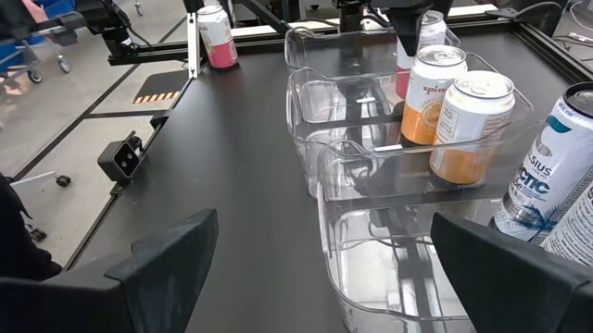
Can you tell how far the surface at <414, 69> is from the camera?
roughly 37.1 centimetres

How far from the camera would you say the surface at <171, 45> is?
roughly 80.6 centimetres

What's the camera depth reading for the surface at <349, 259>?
roughly 31.9 centimetres

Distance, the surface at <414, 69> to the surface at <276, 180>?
roughly 22.8 centimetres

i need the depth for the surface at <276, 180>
roughly 41.9 centimetres

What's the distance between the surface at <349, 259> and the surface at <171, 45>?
roughly 75.8 centimetres

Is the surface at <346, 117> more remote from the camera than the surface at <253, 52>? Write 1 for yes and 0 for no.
0

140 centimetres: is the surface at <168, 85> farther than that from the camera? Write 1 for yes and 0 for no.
1

